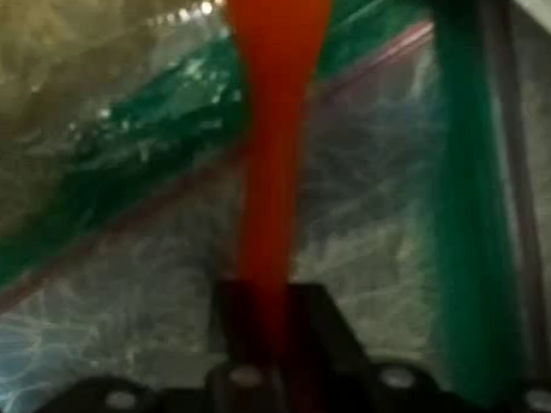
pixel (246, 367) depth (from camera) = 13.0 cm
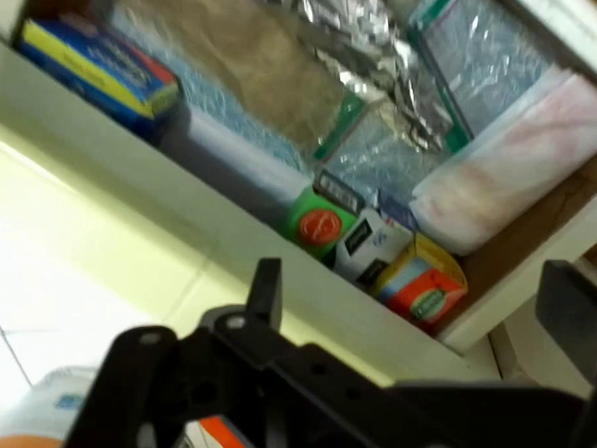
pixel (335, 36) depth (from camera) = 37.7 cm
